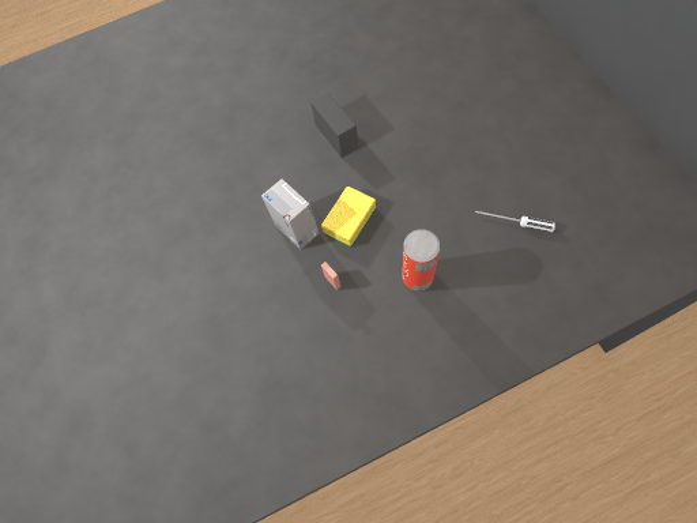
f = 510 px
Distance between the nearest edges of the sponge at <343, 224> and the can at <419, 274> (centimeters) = 10
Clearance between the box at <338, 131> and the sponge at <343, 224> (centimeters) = 8
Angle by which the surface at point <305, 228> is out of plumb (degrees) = 0
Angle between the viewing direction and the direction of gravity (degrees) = 23
